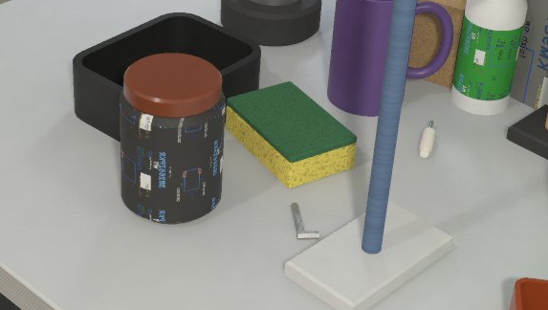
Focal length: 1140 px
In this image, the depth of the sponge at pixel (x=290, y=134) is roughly 90.7 centimetres.
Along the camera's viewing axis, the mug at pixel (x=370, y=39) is 95.4 centimetres out.
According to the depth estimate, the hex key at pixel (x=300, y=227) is 85.0 centimetres from the camera.
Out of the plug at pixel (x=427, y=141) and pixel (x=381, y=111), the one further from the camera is the plug at pixel (x=427, y=141).
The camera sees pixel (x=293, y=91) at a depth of 96.3 centimetres.
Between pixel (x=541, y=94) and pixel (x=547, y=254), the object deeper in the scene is pixel (x=541, y=94).
